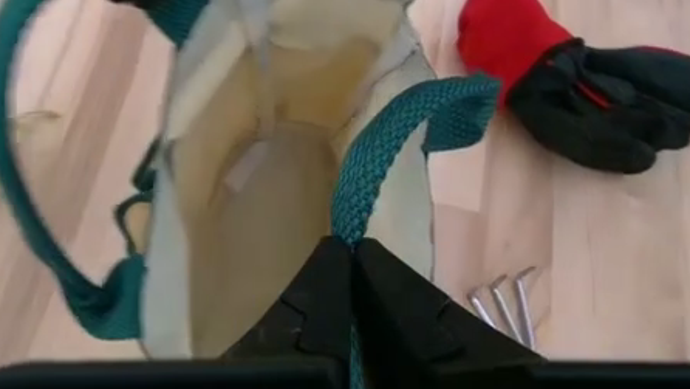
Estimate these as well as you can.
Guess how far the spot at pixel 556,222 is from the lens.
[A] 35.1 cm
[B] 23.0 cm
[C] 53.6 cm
A

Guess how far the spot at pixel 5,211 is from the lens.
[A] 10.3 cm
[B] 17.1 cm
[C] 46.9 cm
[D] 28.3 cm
D

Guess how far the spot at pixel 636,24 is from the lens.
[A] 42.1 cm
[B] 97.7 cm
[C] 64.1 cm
A

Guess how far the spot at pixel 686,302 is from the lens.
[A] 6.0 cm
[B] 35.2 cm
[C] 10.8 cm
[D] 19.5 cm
B

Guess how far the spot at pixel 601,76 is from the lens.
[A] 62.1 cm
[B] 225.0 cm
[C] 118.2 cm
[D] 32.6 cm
D

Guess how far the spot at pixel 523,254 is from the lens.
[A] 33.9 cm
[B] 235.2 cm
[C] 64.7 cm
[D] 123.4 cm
A

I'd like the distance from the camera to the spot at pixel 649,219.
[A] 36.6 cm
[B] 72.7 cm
A

